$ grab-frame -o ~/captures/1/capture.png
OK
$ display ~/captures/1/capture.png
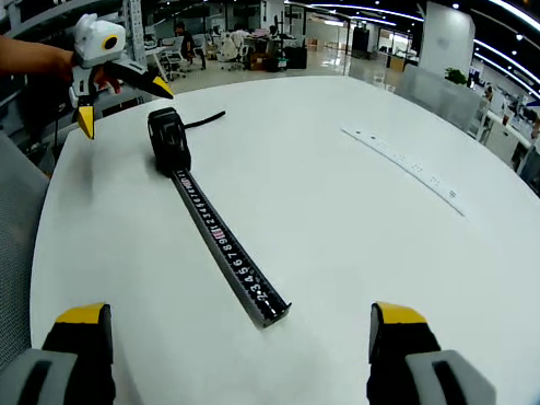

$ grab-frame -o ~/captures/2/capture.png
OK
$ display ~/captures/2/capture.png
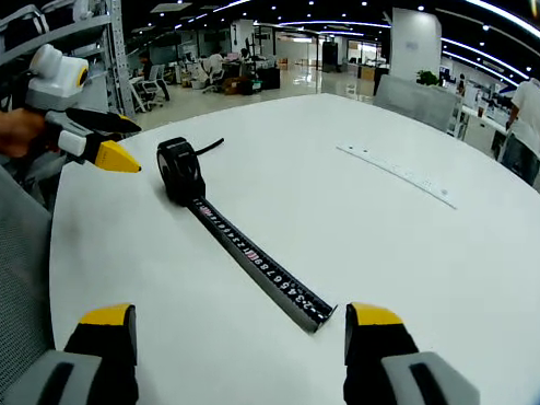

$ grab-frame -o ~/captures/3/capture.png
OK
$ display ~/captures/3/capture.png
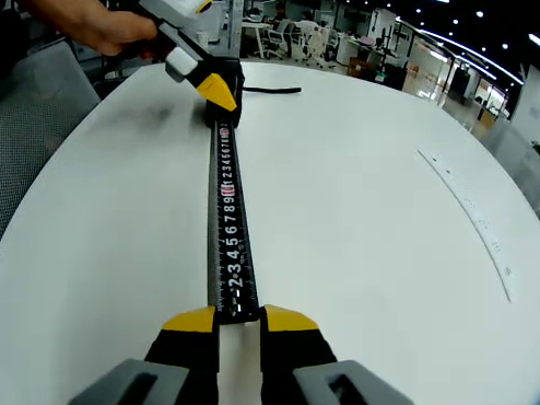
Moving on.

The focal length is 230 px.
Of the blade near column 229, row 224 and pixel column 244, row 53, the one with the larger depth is pixel column 244, row 53.
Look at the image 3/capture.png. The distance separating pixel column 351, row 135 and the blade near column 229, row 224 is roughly 26cm.
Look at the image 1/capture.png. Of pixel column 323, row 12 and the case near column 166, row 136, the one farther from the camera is pixel column 323, row 12.
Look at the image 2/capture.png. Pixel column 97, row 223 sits 27cm from the camera.
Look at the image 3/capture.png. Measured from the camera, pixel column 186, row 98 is 34cm away.
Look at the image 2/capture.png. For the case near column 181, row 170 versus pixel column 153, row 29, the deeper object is pixel column 153, row 29.
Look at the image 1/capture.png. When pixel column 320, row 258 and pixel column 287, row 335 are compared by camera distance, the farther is pixel column 320, row 258.
